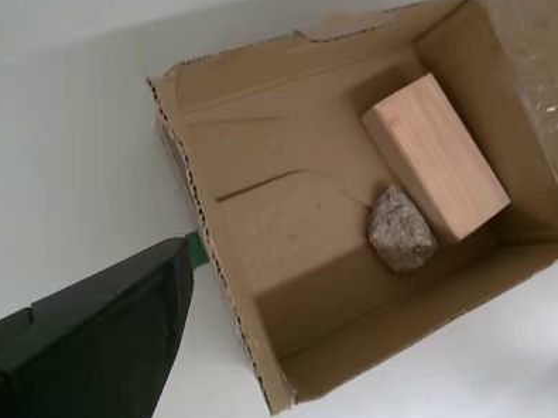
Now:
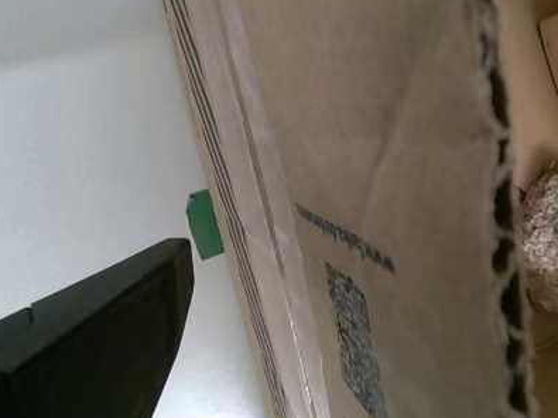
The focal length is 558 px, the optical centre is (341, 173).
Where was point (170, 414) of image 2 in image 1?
[193, 353]
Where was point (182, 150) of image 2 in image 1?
[182, 212]
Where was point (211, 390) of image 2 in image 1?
[213, 338]
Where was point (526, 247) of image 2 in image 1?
[374, 235]
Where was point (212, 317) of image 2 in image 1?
[209, 297]
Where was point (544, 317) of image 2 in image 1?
[399, 276]
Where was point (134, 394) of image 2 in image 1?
on the gripper
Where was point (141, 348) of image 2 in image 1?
on the gripper
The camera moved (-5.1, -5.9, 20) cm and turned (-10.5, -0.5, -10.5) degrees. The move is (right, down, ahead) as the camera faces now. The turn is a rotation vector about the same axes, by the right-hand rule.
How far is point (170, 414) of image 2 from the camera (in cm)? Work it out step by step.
Match in image 1: (193, 353)
Lens distortion: small
Corrected for the turn = (193, 353) rotated by (10.5, 0.5, 10.5) degrees = (183, 218)
Shift in y = 218 - 414 = -196 px
Pixels from centre = 218 - 173 = 45 px
Depth = (focal length · move down - pixels from centre · move ahead) / shift = (558 · (-5.9) - 45 · 20) / (-196) = (-3292.2 - 900) / (-196) = -4192.2 / (-196) = 21.4 cm
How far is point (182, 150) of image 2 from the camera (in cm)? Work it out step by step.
Match in image 1: (182, 212)
Lens distortion: small
Corrected for the turn = (182, 212) rotated by (10.5, 0.5, 10.5) degrees = (191, 81)
Shift in y = 81 - 150 = -69 px
Pixels from centre = 81 - 173 = -92 px
Depth = (focal length · move down - pixels from centre · move ahead) / shift = (558 · (-5.9) - (-92) · 20) / (-69) = (-3292.2 - (-1840)) / (-69) = -1452.2 / (-69) = 21.0 cm
